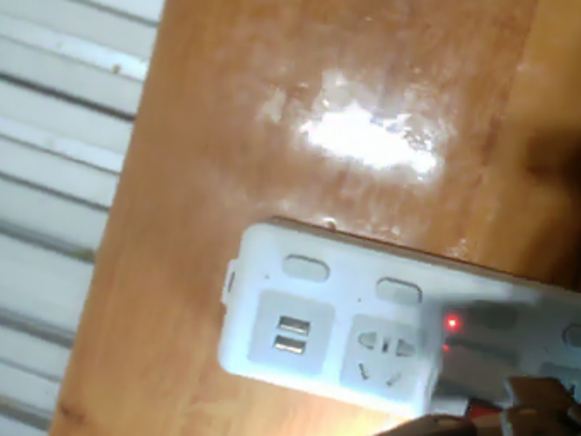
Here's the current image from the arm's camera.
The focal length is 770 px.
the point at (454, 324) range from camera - 33 centimetres
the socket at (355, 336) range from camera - 34 centimetres
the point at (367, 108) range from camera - 36 centimetres
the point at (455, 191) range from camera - 36 centimetres
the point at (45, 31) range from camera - 39 centimetres
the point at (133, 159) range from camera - 39 centimetres
